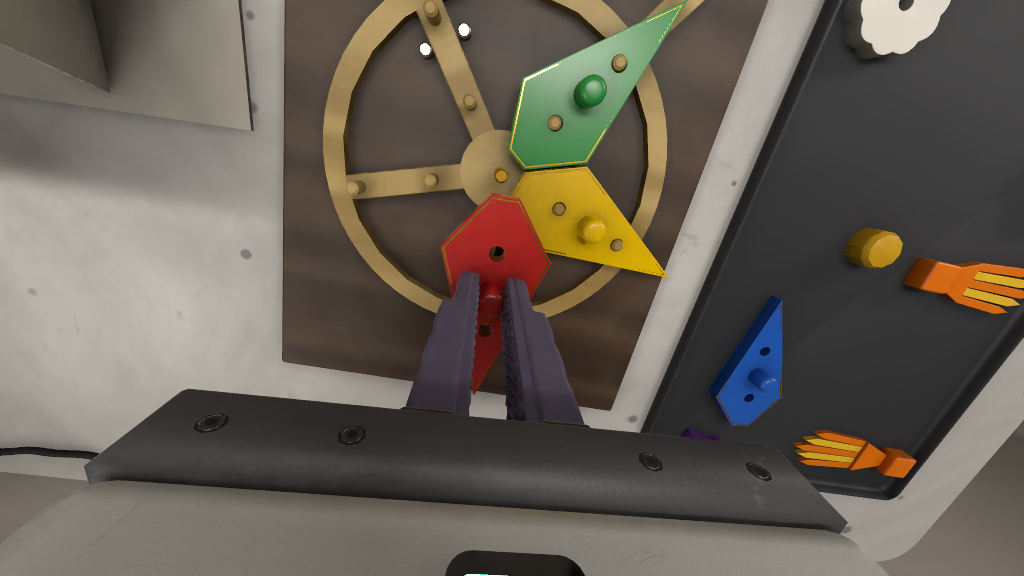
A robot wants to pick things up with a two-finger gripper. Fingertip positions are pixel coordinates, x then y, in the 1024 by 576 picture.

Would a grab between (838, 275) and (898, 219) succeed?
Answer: Yes

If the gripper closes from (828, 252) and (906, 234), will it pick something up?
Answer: Yes

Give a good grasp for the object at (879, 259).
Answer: [[849, 275], [884, 215]]

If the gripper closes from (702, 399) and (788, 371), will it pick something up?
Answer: Yes

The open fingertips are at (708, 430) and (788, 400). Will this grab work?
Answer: No

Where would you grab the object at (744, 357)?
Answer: [[705, 376], [788, 356]]

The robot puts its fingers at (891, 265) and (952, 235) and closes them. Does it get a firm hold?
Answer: No

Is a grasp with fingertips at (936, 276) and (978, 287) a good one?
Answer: No

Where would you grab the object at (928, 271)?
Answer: [[894, 287], [953, 260]]

